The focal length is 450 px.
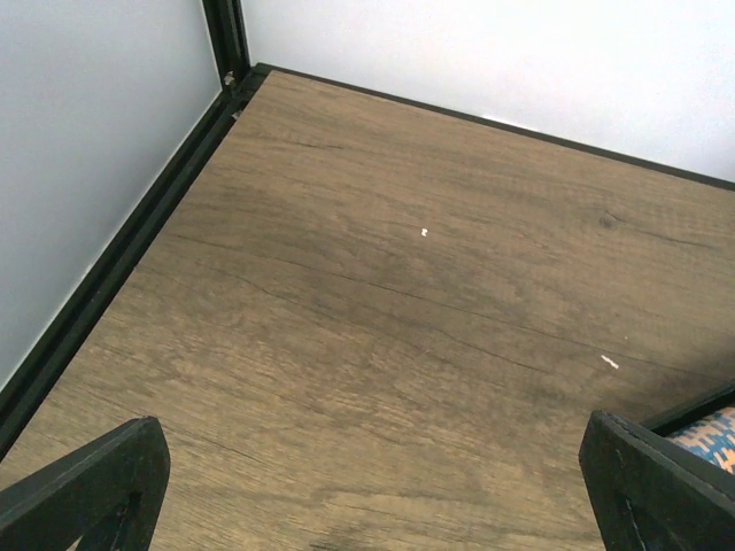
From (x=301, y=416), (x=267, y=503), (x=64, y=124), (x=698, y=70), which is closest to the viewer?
(x=267, y=503)

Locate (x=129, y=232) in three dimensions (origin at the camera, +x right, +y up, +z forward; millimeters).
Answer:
(-231, 45, 424)

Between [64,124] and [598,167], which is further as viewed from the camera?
[598,167]

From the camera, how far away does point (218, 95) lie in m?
0.538

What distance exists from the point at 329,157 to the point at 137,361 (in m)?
0.249

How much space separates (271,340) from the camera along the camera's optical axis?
0.337m

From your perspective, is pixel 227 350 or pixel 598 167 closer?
pixel 227 350

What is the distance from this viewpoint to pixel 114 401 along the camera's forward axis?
0.304 m

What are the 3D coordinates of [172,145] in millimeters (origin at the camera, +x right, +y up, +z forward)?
(-215, 145, 483)

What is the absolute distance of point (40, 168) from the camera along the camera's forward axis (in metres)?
0.331

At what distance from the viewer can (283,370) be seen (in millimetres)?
326

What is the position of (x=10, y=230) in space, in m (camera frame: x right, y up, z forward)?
(-0.260, 0.035, 0.320)

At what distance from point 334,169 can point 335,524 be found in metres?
0.301

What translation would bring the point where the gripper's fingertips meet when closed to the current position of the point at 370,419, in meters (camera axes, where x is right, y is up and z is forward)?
(-0.002, -0.063, 0.218)

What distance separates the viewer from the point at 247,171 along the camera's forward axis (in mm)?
423

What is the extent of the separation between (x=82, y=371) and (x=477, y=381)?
28.2cm

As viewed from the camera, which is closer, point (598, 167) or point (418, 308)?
point (418, 308)

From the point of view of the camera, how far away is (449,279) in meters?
0.378

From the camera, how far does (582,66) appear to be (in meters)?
0.432

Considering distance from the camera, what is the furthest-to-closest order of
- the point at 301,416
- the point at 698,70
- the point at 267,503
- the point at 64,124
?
the point at 698,70 → the point at 64,124 → the point at 301,416 → the point at 267,503

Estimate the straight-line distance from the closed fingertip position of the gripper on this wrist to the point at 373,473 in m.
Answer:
0.220

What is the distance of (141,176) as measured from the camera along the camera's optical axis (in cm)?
44.7

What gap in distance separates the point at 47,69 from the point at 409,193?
0.964 ft

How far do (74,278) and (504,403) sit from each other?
0.377 metres

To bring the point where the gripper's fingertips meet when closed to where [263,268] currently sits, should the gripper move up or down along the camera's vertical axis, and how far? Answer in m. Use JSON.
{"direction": "up", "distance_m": 0.044}

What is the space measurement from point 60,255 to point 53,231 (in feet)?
0.076

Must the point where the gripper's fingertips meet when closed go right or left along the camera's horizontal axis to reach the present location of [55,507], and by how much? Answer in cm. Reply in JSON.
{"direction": "left", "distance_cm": 4.6}
